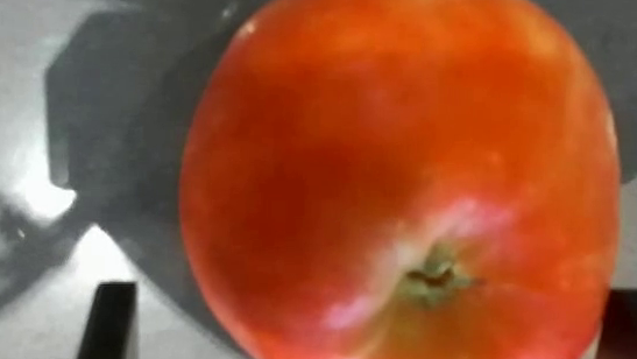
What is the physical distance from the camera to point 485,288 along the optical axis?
0.456 feet

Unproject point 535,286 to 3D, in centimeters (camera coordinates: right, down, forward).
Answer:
(3.4, 1.7, 14.0)

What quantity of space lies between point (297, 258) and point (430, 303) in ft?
0.078

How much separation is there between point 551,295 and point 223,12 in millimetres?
102

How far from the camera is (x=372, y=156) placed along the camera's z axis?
0.129 metres

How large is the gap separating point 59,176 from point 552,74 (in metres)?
0.117

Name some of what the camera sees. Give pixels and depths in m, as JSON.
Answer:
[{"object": "apple", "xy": [405, 159], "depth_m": 0.129}]

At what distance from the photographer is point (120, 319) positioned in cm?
13.4

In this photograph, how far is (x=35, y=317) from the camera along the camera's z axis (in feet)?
0.689

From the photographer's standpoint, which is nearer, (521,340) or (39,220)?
(521,340)

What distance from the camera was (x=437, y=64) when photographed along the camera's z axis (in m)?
0.137

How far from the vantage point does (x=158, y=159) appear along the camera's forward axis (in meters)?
0.206

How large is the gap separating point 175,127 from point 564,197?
0.100m

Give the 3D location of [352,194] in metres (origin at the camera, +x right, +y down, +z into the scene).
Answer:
(0.005, 0.002, 0.128)

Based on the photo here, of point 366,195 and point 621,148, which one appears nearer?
point 366,195

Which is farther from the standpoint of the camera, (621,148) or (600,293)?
(621,148)

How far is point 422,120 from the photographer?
5.17 inches

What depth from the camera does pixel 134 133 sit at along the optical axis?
20.3cm
